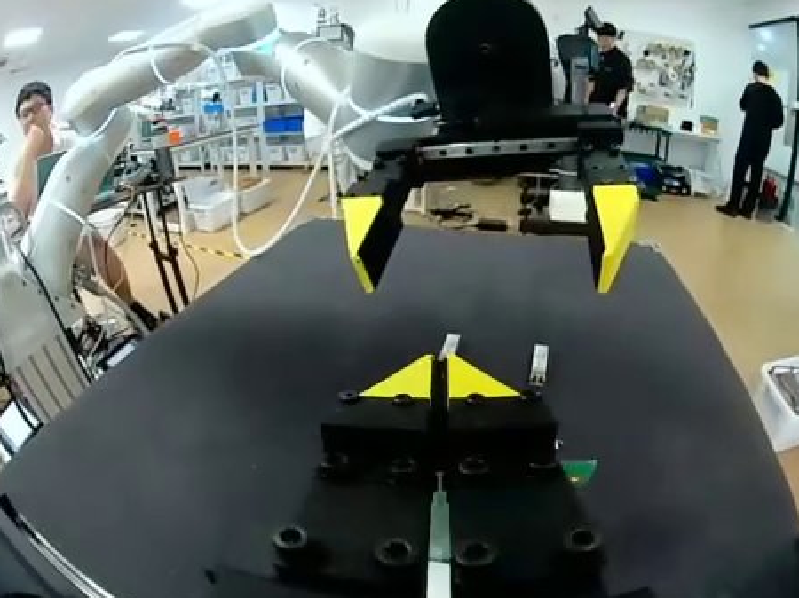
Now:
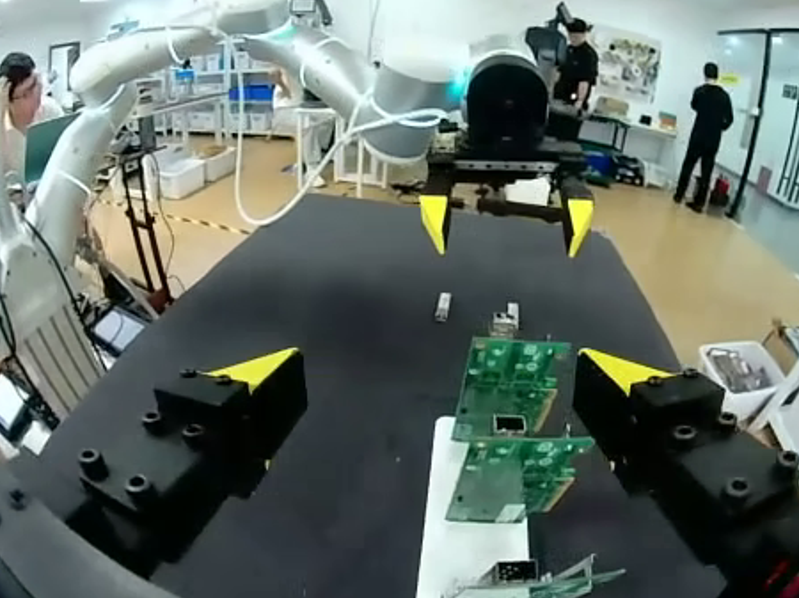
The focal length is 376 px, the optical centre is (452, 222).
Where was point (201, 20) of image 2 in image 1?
[183, 36]
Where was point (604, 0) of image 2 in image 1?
[633, 5]
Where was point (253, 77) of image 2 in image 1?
[287, 108]
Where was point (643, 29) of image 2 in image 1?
[674, 30]
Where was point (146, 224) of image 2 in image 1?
[169, 256]
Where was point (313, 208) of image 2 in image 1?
[315, 234]
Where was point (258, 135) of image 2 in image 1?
[295, 167]
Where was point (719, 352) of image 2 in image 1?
[782, 369]
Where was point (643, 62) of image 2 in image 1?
[679, 66]
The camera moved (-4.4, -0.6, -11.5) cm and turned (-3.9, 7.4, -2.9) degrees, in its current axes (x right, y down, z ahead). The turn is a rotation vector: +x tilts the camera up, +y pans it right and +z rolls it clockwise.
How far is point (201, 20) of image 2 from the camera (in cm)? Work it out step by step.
Same point in image 1: (183, 36)
Lens distortion: too large to triangulate
Estimated depth ≈ 48.8 cm
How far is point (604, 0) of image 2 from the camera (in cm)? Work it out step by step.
Same point in image 1: (633, 5)
Lens distortion: too large to triangulate
Estimated depth ≈ 354.1 cm
